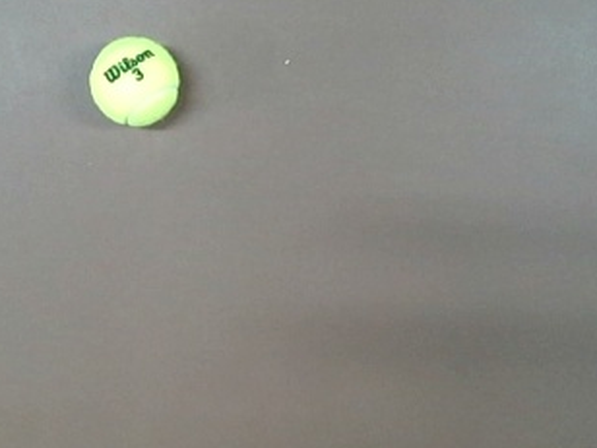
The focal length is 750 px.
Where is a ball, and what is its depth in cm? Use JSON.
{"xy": [136, 84], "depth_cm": 56.4}
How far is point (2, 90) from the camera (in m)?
0.628
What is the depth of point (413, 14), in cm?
61.0
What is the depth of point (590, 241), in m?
0.636
